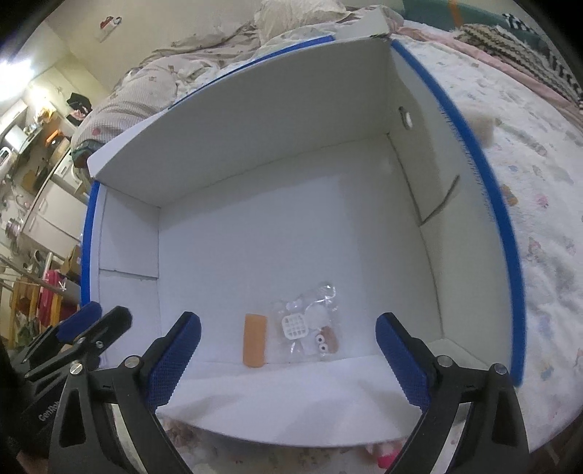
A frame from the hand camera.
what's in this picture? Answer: A wrist-camera view of a white bin with blue edges holding a small tan strip and a clear plastic packet, with a black gripper in front and a cluttered room behind.
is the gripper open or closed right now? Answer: It's open, with its two fingers well apart.
If I drew a straight line from the orange strip at pixel (254, 341) to the point at (471, 170), how long would it be? [inches] Roughly is fine. Answer in JSON. Answer: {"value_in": 8}
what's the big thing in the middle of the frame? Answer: It's a white box or bin with blue edging.
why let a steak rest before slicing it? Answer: Resting helps the meat hold on to more of its juices when you cut it.
